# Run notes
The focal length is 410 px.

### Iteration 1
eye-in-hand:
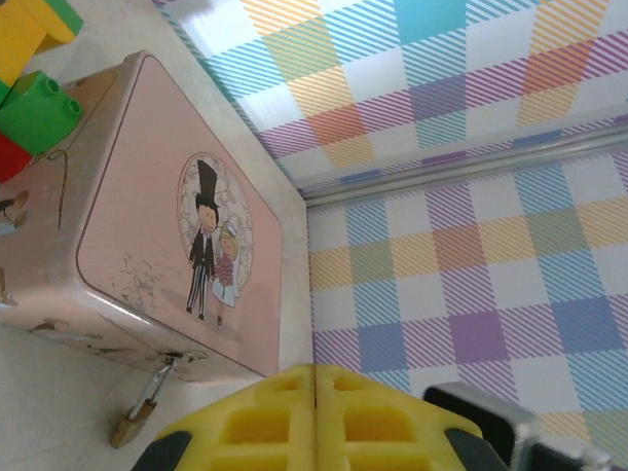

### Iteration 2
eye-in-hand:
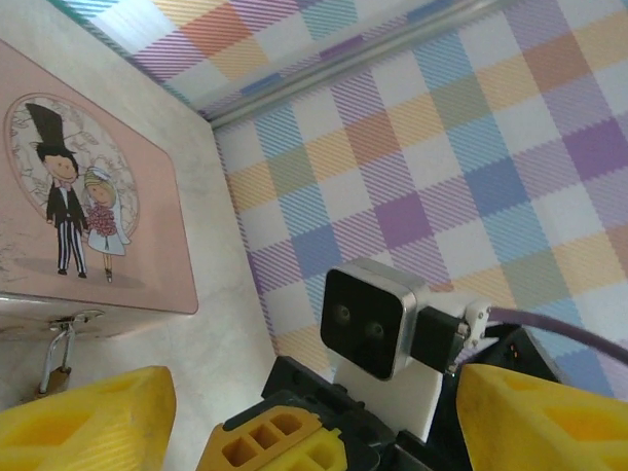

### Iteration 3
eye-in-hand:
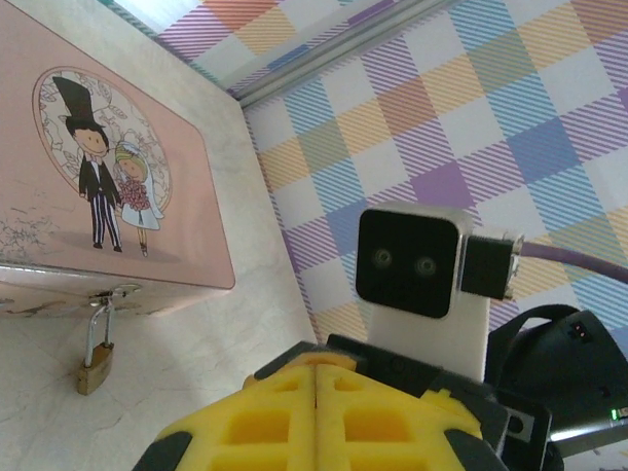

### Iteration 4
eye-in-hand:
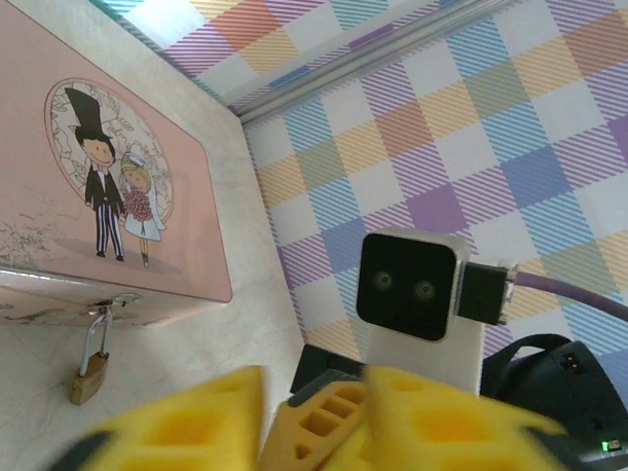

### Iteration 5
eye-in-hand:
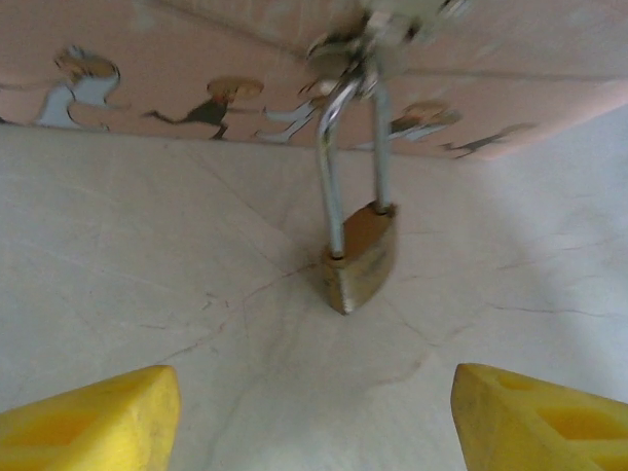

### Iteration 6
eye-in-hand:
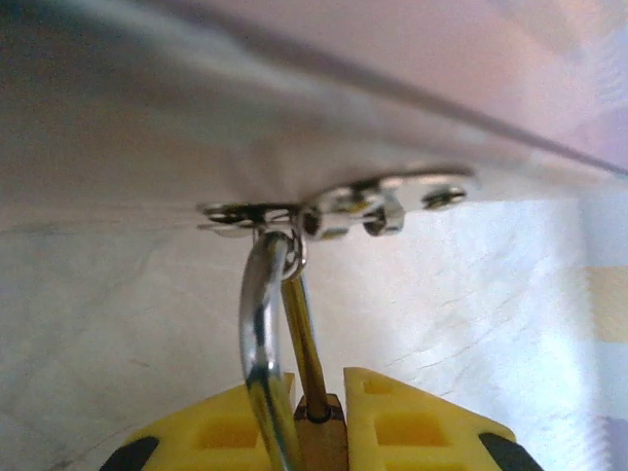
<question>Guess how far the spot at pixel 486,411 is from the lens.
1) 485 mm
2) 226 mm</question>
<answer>2</answer>
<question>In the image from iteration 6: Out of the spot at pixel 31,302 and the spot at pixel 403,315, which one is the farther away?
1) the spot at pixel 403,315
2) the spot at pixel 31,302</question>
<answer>1</answer>
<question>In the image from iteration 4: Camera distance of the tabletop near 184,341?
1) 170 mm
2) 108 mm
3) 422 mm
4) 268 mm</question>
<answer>3</answer>
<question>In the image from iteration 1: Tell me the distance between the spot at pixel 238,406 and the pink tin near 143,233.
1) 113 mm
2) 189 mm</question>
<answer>2</answer>
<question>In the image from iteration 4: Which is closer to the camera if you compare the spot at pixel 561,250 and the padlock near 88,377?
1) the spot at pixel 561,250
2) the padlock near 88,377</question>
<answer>2</answer>
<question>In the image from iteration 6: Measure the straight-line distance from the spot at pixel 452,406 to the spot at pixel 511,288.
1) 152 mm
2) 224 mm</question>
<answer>2</answer>
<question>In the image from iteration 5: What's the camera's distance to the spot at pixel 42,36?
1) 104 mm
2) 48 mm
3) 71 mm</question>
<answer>3</answer>
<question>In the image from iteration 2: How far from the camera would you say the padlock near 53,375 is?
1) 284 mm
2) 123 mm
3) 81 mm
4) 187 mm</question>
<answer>1</answer>
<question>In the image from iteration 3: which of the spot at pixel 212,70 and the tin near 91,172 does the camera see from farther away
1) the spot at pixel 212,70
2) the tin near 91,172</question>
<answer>1</answer>
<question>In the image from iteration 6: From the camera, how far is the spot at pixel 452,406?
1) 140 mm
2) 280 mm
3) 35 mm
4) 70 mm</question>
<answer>4</answer>
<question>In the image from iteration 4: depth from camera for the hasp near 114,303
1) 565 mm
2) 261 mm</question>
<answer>2</answer>
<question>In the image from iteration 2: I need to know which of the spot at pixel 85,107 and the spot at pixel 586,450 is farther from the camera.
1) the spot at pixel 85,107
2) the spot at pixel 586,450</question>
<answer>1</answer>
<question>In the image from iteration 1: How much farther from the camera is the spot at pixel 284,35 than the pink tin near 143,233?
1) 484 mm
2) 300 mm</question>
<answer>2</answer>
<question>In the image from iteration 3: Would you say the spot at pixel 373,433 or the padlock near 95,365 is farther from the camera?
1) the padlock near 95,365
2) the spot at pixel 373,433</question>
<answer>1</answer>
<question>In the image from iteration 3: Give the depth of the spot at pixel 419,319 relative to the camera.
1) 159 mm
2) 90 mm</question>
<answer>1</answer>
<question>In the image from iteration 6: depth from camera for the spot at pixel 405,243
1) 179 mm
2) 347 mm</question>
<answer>1</answer>
